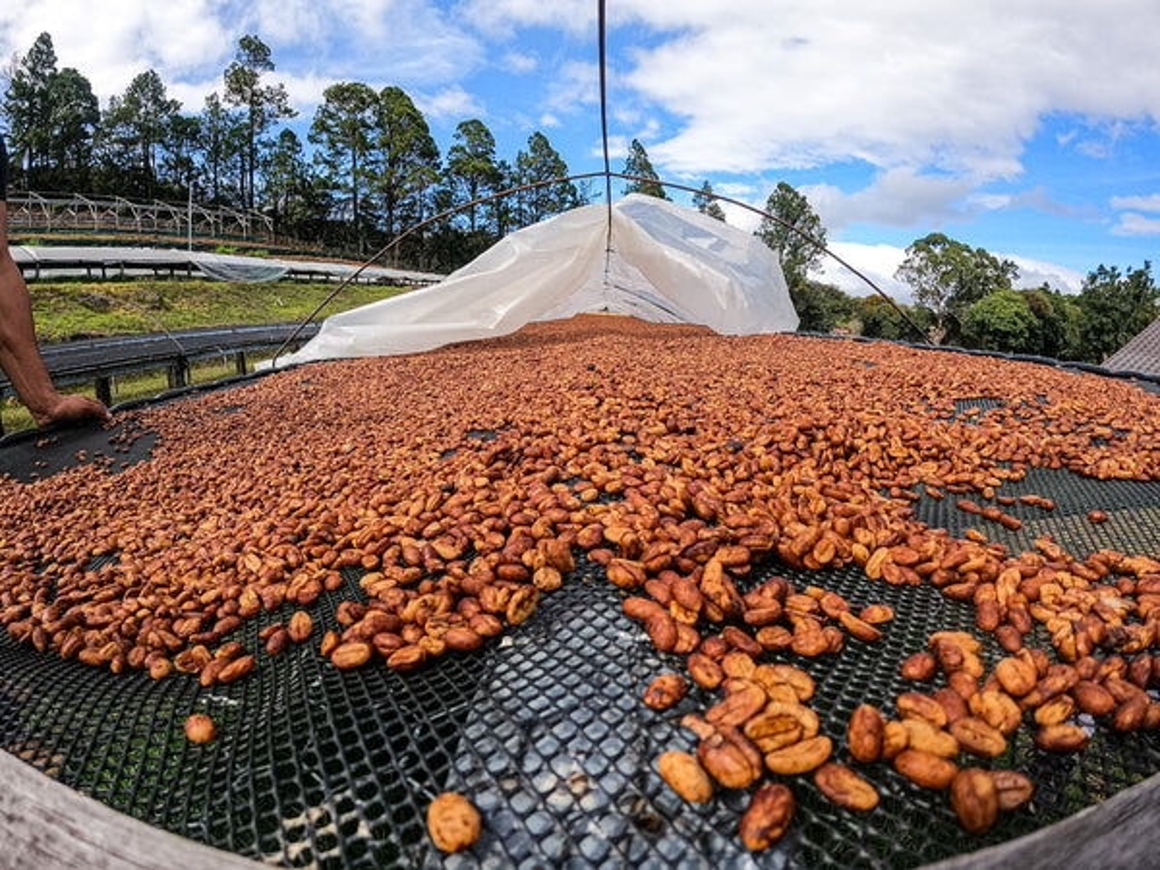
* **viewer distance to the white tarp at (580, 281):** 2.13 m
